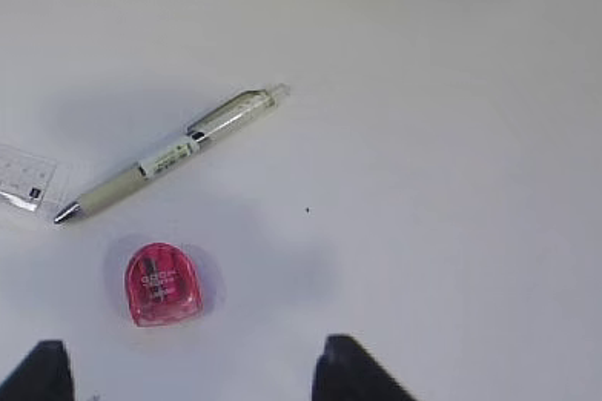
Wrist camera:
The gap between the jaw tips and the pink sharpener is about 25.8 centimeters.
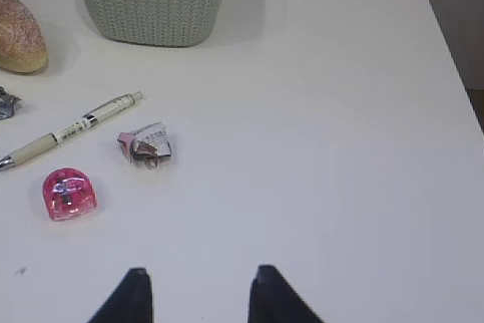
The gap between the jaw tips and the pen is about 33.4 centimeters.
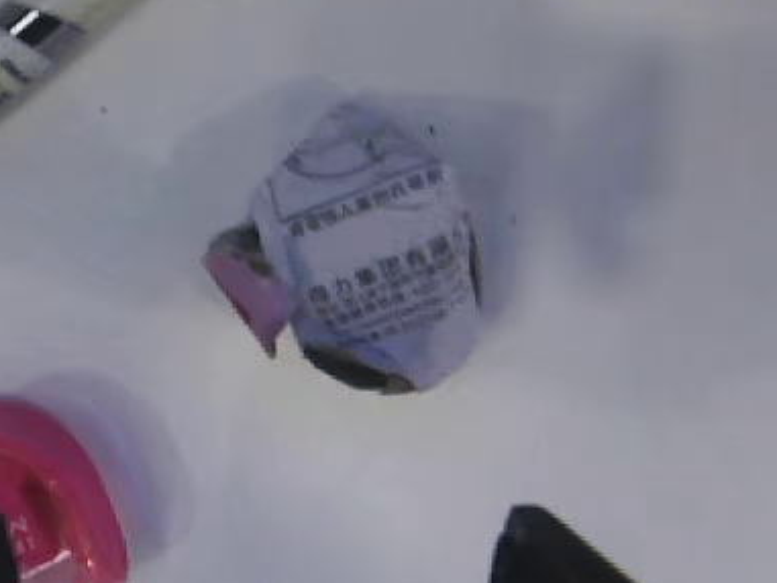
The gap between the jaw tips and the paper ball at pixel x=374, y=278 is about 4.9 centimeters.
